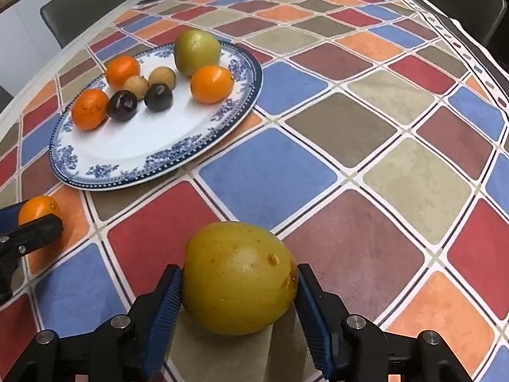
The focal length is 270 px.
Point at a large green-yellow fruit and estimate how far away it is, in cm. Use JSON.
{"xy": [239, 286], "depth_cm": 9.7}
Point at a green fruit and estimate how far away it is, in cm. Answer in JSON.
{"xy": [195, 51], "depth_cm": 21.8}
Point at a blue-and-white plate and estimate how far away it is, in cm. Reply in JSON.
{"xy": [113, 155], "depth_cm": 20.3}
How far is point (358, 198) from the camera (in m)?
0.154
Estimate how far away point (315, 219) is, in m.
0.152
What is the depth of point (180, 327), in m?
0.128
